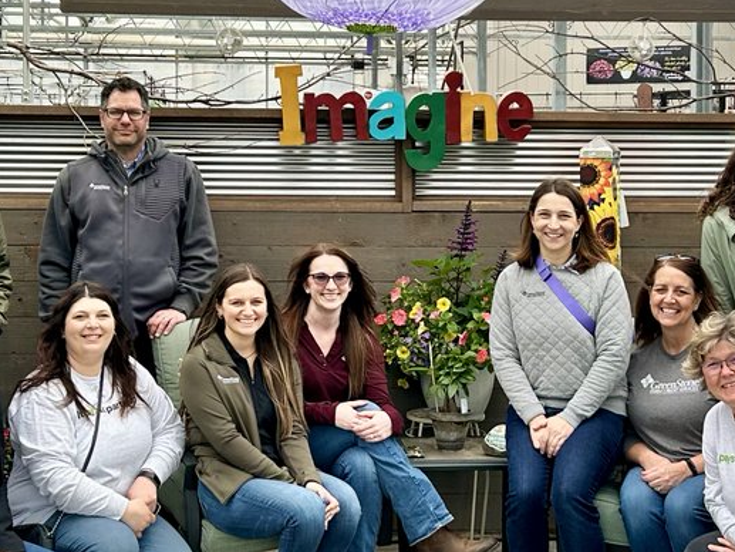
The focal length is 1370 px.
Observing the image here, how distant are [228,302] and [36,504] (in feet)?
2.63

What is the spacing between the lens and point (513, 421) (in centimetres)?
432

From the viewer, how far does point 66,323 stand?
389 cm

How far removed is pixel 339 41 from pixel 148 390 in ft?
61.6

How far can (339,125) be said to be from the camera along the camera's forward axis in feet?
17.2

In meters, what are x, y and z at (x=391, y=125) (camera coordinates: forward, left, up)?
(5.24, -0.09, 0.57)

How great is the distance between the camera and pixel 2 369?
201 inches

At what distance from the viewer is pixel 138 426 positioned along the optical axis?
3959mm

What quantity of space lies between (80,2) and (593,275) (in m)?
2.19

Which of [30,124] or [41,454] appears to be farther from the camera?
[30,124]

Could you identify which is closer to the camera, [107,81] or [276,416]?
[276,416]

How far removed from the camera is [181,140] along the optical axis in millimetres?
5287

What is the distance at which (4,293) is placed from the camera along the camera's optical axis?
15.0 feet

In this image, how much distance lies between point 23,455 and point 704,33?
6.44m

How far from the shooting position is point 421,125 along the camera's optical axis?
5.26 metres

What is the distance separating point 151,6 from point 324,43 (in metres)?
17.4

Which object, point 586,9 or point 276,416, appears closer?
point 276,416

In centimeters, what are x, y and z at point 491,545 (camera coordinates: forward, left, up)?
(468, -42, -92)

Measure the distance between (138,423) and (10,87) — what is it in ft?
39.1

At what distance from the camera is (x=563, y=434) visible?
162 inches

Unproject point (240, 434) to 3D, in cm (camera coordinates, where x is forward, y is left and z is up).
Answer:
(402, 37, -47)
